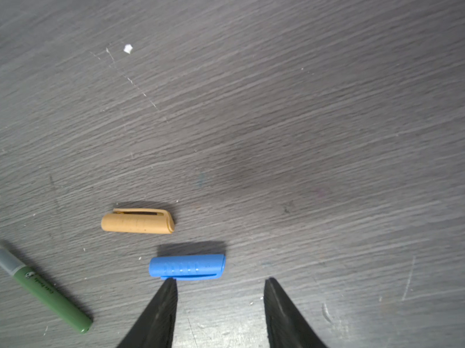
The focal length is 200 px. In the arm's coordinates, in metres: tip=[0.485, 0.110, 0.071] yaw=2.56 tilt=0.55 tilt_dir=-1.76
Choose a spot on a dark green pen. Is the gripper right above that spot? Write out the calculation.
Dark green pen: at (19, 271)
Where the gripper would land: (236, 249)
Error right in the image ~ -0.191 m
Error up in the image ~ -0.024 m
Image right, in the arm's axes = (cos(yaw), sin(yaw)) = (cos(2.56), sin(2.56)) = (-0.836, 0.549)
Image up, in the arm's axes = (-sin(yaw), cos(yaw)) = (-0.549, -0.836)
Move = error right * image right + error up * image up = -0.191 * (-0.836, 0.549) + (-0.024) * (-0.549, -0.836) = (0.173, -0.085) m
New position = tip + move = (0.485, 0.110) + (0.173, -0.085) = (0.658, 0.025) m
Distance to move = sqrt(0.173**2 + (-0.085)**2) = 0.193 m
Lined up (within 0.02 m)? 0.193 >= 0.02, so no
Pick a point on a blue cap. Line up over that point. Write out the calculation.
Blue cap: at (194, 267)
Where the gripper would land: (236, 249)
Error right in the image ~ -0.029 m
Error up in the image ~ -0.009 m
Image right, in the arm's axes = (cos(yaw), sin(yaw)) = (cos(2.56), sin(2.56)) = (-0.836, 0.549)
Image up, in the arm's axes = (-sin(yaw), cos(yaw)) = (-0.549, -0.836)
Move = error right * image right + error up * image up = -0.029 * (-0.836, 0.549) + (-0.009) * (-0.549, -0.836) = (0.029, -0.008) m
New position = tip + move = (0.485, 0.110) + (0.029, -0.008) = (0.514, 0.102) m
Distance to move = sqrt(0.029**2 + (-0.008)**2) = 0.030 m
Lined up already (within 0.02 m)? 0.030 >= 0.02, so no
